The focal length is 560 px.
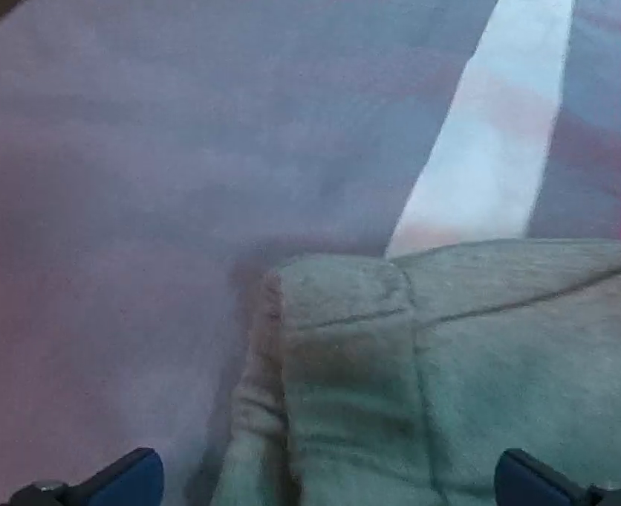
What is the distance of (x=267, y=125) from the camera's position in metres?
0.256

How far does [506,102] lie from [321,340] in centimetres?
17.7

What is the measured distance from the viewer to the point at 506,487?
12.4 centimetres

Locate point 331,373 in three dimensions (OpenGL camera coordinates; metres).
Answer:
(0.006, -0.037, -0.167)

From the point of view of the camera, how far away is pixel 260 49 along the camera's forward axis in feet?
0.963

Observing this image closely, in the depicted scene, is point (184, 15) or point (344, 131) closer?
point (344, 131)

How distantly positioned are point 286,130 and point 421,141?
63 mm

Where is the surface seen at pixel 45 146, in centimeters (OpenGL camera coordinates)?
(-13.4, 5.7, -25.3)

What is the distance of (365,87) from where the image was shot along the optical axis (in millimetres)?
274

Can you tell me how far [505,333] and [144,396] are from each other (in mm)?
128

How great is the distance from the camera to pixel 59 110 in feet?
0.886

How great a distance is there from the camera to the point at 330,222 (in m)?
0.222

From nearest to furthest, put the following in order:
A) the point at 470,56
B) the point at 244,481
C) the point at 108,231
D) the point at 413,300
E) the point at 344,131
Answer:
the point at 244,481
the point at 413,300
the point at 108,231
the point at 344,131
the point at 470,56

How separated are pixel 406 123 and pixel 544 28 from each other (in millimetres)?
153

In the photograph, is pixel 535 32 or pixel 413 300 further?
pixel 535 32

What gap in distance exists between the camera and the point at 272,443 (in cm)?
16.3

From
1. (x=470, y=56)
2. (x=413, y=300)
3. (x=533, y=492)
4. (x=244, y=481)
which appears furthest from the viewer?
(x=470, y=56)

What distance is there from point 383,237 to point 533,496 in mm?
126

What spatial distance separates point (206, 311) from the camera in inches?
7.81

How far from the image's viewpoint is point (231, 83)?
0.276 meters

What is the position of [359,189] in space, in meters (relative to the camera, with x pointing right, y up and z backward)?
(0.021, 0.027, -0.232)

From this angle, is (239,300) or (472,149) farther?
(472,149)

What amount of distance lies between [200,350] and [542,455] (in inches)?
4.86
